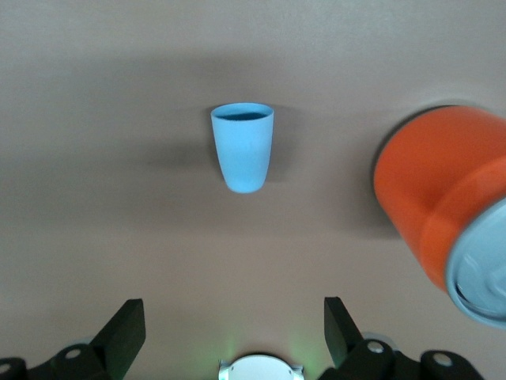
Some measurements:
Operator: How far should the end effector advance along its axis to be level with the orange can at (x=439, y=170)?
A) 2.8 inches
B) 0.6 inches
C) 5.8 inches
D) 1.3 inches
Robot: C
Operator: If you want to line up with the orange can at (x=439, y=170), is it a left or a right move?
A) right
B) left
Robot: A
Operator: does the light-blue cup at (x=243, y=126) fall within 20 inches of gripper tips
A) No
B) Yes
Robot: B
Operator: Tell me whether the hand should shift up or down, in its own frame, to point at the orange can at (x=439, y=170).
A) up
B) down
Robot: A
